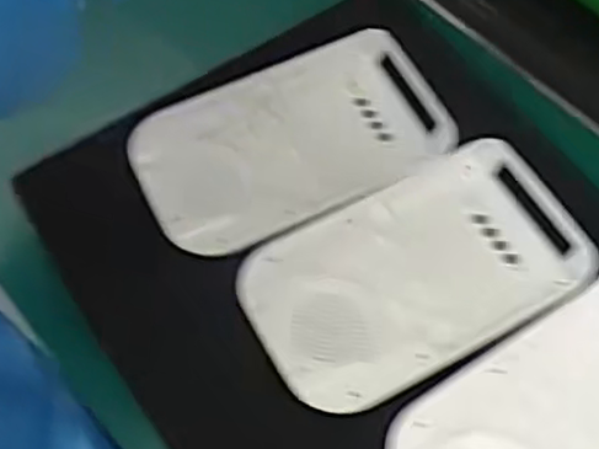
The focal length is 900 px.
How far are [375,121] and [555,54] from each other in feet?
0.442

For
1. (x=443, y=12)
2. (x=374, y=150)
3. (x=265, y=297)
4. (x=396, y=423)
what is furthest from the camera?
(x=443, y=12)

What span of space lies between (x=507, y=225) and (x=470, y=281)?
1.43 inches

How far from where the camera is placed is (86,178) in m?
0.474

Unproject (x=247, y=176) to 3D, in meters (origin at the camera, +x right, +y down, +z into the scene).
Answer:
(-0.027, -0.025, 0.478)

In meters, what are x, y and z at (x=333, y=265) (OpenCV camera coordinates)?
(0.017, 0.020, 0.445)

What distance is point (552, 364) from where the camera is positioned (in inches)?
16.28

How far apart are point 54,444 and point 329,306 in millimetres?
143

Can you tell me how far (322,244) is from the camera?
0.449m

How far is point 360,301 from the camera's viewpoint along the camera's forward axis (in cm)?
43.5

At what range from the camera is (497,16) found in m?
0.558

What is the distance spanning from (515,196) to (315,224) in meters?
0.104

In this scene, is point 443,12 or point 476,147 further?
point 443,12

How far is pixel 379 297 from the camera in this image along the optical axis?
0.437 m

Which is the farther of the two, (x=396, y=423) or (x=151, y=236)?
(x=151, y=236)

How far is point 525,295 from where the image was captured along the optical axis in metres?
0.428

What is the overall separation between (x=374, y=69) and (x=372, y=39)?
0.66 inches

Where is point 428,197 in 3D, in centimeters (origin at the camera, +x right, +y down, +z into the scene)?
(6.7, -1.4, 46.9)

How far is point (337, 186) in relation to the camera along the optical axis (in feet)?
1.544

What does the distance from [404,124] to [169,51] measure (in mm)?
160

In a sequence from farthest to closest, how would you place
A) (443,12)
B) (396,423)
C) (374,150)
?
(443,12), (374,150), (396,423)

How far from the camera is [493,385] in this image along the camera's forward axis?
1.321 feet

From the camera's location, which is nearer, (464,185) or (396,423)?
(396,423)
